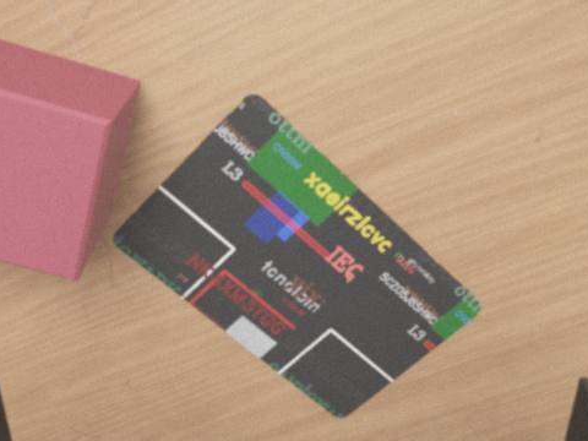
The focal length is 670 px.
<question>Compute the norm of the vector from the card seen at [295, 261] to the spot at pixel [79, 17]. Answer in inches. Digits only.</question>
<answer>3.1</answer>
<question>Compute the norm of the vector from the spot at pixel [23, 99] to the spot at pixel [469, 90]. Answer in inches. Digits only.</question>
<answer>3.8</answer>
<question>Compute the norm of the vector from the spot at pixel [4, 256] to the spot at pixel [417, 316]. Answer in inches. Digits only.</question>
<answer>4.2</answer>
